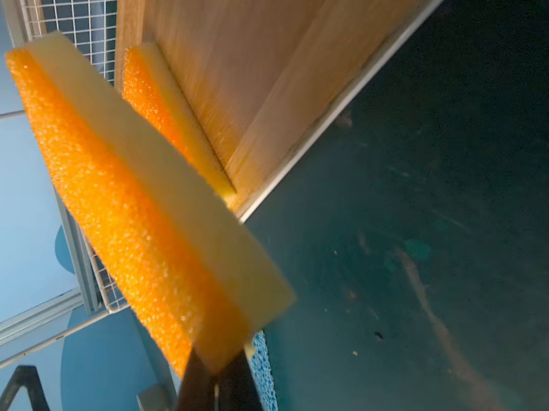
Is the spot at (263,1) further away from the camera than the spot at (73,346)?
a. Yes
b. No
b
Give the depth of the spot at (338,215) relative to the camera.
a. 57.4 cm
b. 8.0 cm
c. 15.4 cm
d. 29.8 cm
c
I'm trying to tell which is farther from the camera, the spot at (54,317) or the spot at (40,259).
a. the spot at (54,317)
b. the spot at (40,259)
a
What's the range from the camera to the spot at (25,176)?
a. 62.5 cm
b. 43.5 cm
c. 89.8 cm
b
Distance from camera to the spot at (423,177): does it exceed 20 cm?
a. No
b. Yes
a
